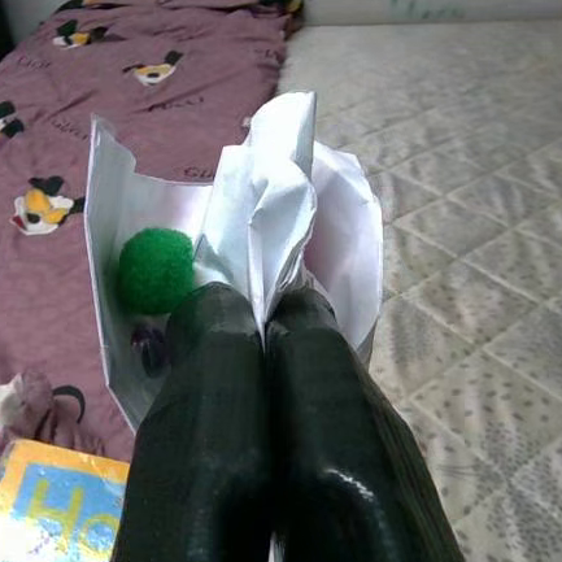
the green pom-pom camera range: 4 inches
